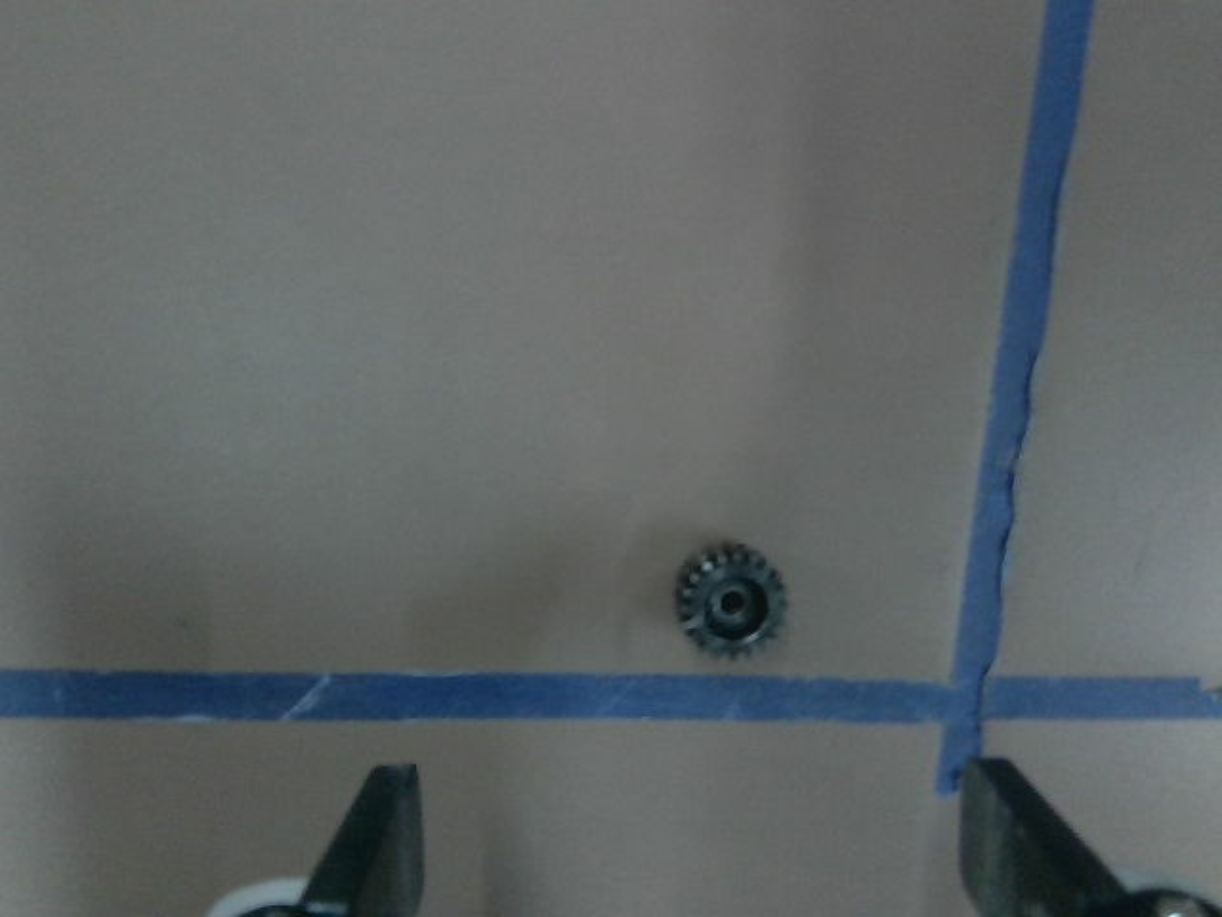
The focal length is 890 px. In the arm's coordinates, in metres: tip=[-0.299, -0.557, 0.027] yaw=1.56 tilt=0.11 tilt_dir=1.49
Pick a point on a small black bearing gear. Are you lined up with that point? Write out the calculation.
Small black bearing gear: at (732, 602)
Spot straight below the gripper: (662, 720)
Error right in the image ≈ 0.015 m
Error up in the image ≈ 0.025 m
Image right, in the arm's axes = (cos(yaw), sin(yaw)) = (cos(1.56), sin(1.56)) = (0.011, 1.000)
Image up, in the arm's axes = (-sin(yaw), cos(yaw)) = (-1.000, 0.011)
Move = error right × image right + error up × image up = 0.015 × (0.011, 1.000) + 0.025 × (-1.000, 0.011) = (-0.025, 0.015) m
Target = tip + move = (-0.299, -0.557) + (-0.025, 0.015) = (-0.324, -0.542) m
Distance to move = √((-0.025)² + 0.015²) = 0.029 m
Lined up (within 0.02 m)? 0.029 ≥ 0.02, so no
